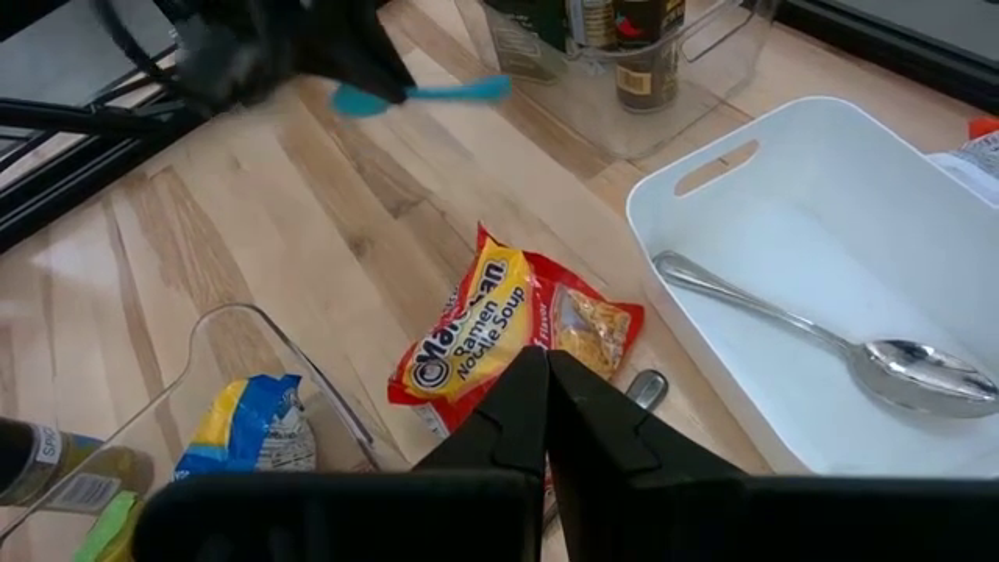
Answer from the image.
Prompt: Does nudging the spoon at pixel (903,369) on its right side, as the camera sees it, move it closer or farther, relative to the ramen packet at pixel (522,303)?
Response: Closer

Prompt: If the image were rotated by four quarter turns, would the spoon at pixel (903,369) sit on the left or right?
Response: Right

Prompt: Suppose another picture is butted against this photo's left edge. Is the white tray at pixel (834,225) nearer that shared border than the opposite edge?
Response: No

